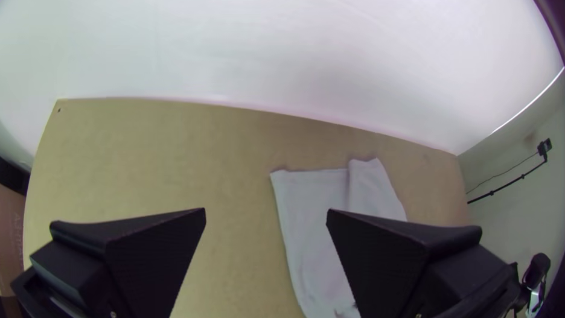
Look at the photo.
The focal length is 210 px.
Please tell me the depth of the point at x=111, y=107 as seen from the camera.
a. 0.058 m
b. 0.528 m
c. 0.121 m
d. 0.252 m
Answer: d
Please tell me the depth of the point at x=200, y=256 as seen from the camera.
a. 0.230 m
b. 0.164 m
Answer: a
Please tell me the depth of the point at x=287, y=17 as seen from the camera.
a. 0.112 m
b. 0.210 m
Answer: b
Please tell me the depth of the point at x=271, y=133 as seen from the camera.
a. 0.342 m
b. 0.680 m
Answer: a
Please tell me the depth of the point at x=191, y=23 as seen from the camera.
a. 0.305 m
b. 0.195 m
c. 0.079 m
d. 0.124 m
Answer: b
Please tell me the depth of the point at x=105, y=155 as seen from the camera.
a. 0.224 m
b. 0.114 m
Answer: a
In this photo, does the point at x=276, y=189 lie less than 0.1 m from the point the shot was taken from?
a. Yes
b. No
Answer: b
What's the 3D distance the point at x=200, y=256 to the point at x=191, y=23?
a. 0.292 m
b. 0.198 m
c. 0.430 m
Answer: a
